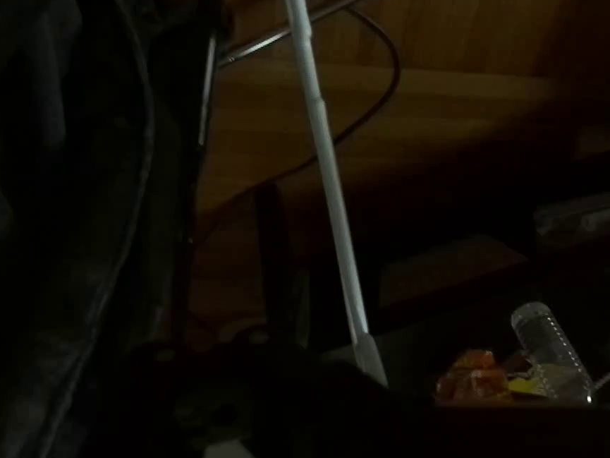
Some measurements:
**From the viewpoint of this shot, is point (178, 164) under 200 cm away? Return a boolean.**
True

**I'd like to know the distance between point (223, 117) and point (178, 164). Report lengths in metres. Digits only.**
0.341

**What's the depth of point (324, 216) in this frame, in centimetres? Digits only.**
118.1

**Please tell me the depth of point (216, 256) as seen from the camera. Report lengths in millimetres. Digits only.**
1225

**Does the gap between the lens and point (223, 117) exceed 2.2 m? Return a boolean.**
False

